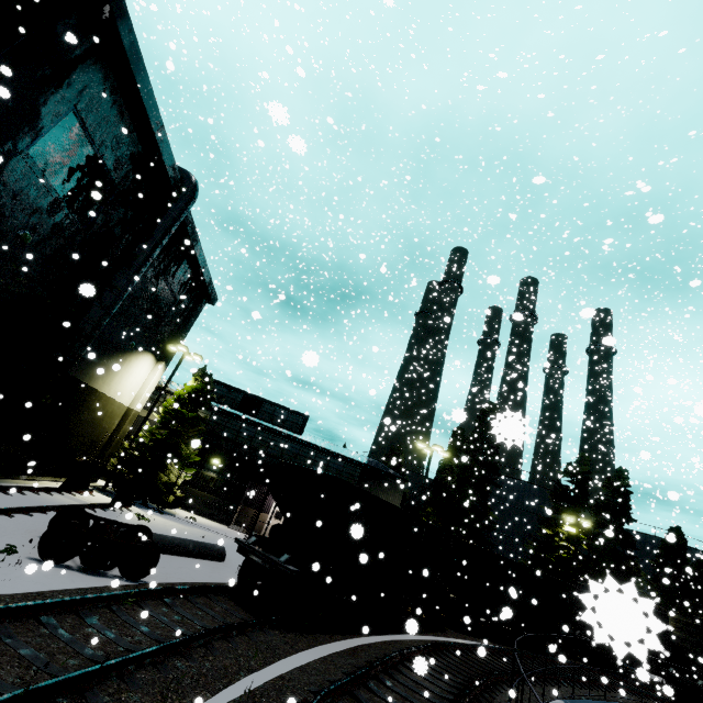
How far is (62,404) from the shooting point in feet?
58.7

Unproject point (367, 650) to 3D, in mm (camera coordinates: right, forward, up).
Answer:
(498, 11000, -9367)

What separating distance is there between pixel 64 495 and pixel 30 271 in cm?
1000

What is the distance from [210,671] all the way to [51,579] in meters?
4.56

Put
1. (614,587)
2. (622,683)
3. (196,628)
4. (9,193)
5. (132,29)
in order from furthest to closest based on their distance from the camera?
(622,683)
(132,29)
(9,193)
(196,628)
(614,587)

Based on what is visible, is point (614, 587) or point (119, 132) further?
point (119, 132)

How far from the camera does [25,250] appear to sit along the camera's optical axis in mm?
12867

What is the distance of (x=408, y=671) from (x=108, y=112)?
22371 mm

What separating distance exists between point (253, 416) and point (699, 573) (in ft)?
161

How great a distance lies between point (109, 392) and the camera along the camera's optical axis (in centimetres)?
2153

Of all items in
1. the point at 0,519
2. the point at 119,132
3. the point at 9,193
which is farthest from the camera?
the point at 119,132

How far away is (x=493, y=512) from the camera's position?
39.1m

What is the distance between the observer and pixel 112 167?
49.8 ft

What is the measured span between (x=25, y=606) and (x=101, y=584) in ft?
10.5

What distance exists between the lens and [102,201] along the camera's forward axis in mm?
15516

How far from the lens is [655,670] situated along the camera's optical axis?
979 inches

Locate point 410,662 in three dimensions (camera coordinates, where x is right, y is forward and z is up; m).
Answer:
(1.87, 11.20, -9.92)

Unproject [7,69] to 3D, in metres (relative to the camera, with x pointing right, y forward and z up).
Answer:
(-5.92, 6.04, 4.84)

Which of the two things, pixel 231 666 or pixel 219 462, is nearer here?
pixel 231 666

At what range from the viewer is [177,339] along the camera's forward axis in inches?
1053

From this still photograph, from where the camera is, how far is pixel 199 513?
25.9m

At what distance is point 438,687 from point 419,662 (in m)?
8.25

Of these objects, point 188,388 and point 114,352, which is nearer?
point 114,352
